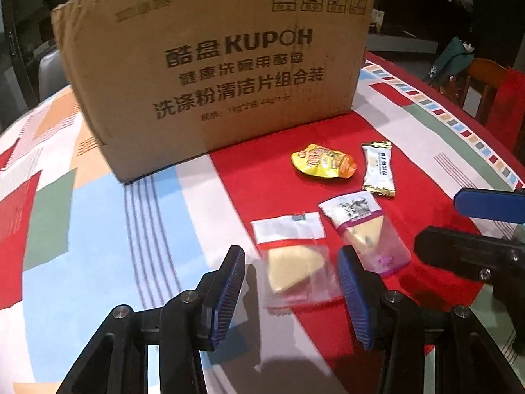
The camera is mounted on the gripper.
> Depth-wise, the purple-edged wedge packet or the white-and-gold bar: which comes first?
The purple-edged wedge packet is closer to the camera.
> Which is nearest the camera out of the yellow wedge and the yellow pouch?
The yellow wedge.
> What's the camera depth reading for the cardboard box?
Depth: 13.3cm.
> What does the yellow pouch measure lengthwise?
Approximately 4.7cm.
